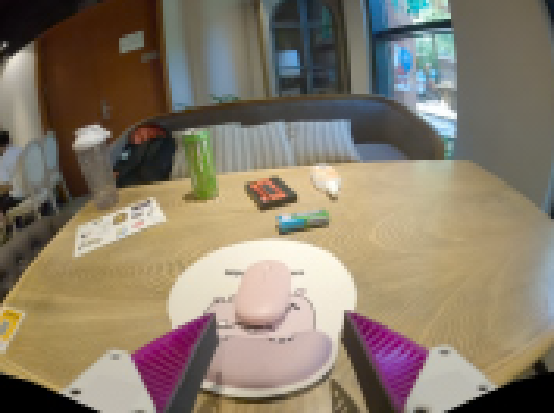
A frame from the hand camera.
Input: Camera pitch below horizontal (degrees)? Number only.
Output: 28
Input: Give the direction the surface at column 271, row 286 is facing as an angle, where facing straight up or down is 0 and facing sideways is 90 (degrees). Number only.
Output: 5
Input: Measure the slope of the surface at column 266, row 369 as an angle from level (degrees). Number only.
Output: 6
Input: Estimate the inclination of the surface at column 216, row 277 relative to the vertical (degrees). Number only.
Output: 88
